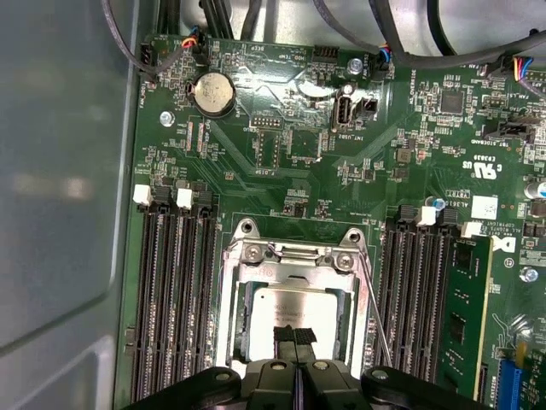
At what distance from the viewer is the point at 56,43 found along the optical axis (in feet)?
0.378

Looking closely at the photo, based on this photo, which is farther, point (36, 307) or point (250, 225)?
point (250, 225)

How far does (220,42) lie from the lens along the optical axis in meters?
0.174

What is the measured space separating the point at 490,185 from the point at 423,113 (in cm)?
5.2

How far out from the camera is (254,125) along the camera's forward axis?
0.573ft

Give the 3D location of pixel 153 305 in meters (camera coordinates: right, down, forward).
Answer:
(-0.063, 0.050, 0.175)

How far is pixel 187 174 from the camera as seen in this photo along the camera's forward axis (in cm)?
17.6

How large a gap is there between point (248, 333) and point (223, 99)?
0.119m

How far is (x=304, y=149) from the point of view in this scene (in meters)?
0.175

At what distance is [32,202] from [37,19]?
0.191 ft

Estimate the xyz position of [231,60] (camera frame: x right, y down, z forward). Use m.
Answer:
(-0.022, -0.078, 0.174)

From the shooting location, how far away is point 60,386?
0.457ft

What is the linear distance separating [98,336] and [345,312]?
0.122 metres

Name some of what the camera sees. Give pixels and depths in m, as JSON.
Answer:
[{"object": "cover", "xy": [294, 266], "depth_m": 0.169}, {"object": "cpu", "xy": [286, 306], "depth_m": 0.168}]

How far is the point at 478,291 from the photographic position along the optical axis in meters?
0.147

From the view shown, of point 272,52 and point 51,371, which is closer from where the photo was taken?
point 51,371

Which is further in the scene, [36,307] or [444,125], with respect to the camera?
[444,125]

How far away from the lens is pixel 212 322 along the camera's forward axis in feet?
0.575
